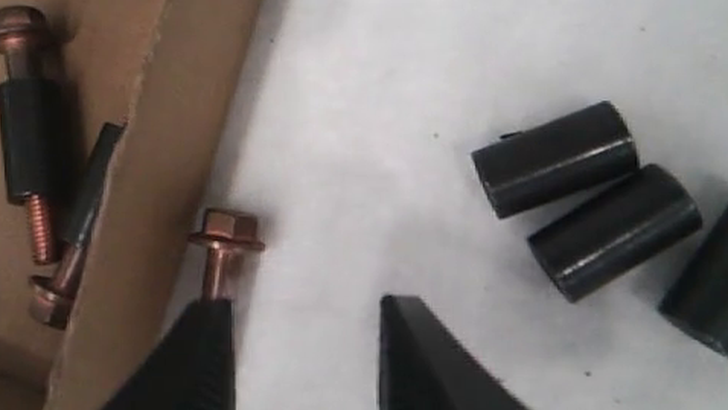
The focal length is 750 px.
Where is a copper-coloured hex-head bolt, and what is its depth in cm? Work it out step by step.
Location: (227, 235)
Edge pixels: (207, 256), (264, 244)
Span in the image = √((264 − 207)² + (256 − 244)²) = 58 px
Actual span ≈ 1.5 cm
Distance = focal length × actual span / span in the image = 750 × 1.5 / 58 = 19.4 cm
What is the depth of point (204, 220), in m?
0.20
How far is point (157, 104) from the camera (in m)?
0.17
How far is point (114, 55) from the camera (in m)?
0.23
